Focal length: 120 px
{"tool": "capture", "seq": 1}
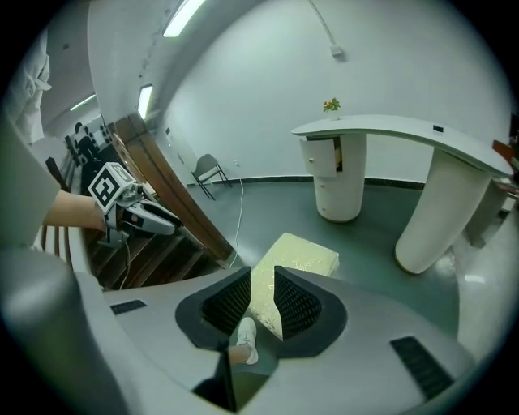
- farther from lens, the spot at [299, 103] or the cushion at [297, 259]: the spot at [299, 103]
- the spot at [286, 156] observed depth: 5 ft
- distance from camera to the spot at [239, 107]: 4 ft
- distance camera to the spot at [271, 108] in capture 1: 4 ft
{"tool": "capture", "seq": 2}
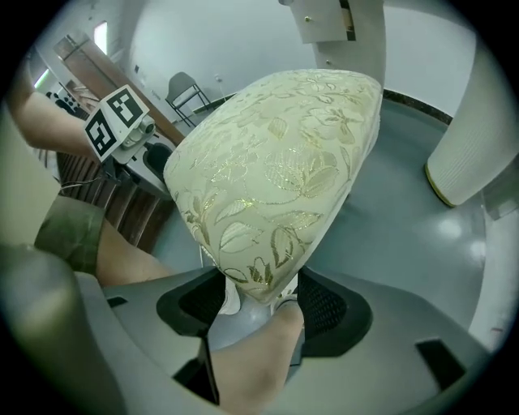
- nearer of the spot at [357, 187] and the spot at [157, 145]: the spot at [157, 145]
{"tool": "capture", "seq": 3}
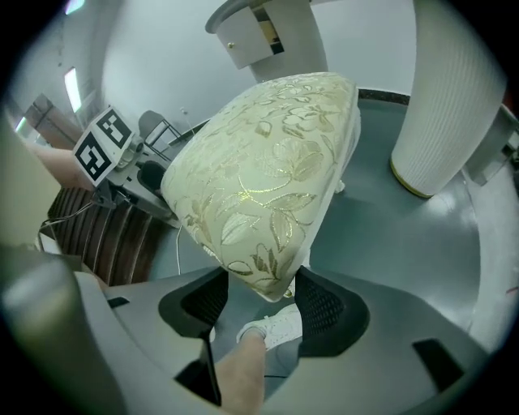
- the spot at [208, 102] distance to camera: 4 ft
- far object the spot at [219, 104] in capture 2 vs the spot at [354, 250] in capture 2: the spot at [219, 104] in capture 2
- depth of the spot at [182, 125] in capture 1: 7 ft
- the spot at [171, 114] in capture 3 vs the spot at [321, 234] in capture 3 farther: the spot at [171, 114] in capture 3
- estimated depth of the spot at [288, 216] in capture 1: 4 ft
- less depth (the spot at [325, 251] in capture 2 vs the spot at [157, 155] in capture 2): the spot at [157, 155] in capture 2
